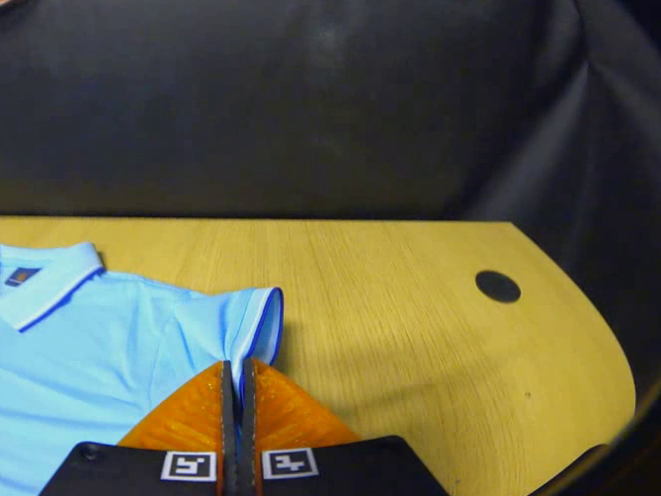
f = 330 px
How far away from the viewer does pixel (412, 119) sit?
32.5 centimetres
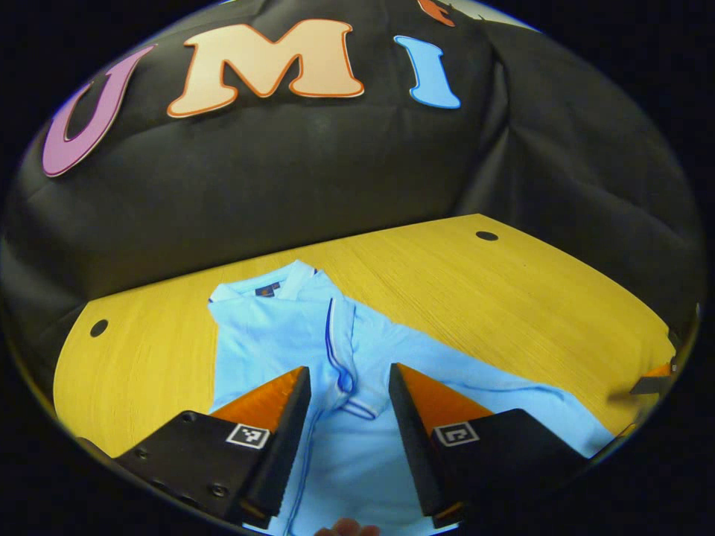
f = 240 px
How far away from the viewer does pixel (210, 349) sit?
22.5 centimetres
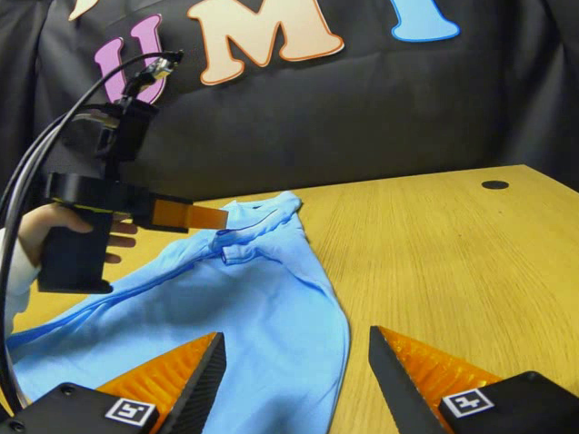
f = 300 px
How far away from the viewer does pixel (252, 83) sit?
63.4 centimetres
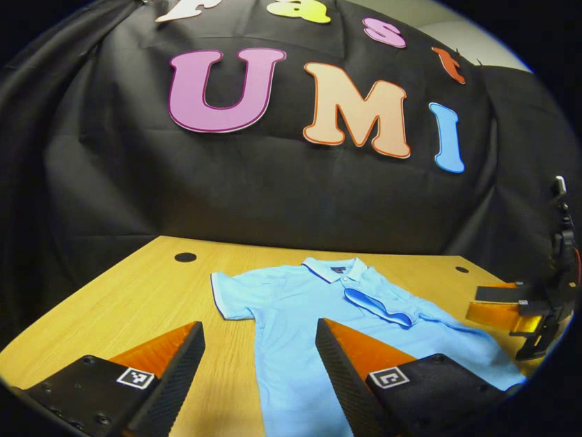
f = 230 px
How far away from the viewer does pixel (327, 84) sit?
50.5 centimetres
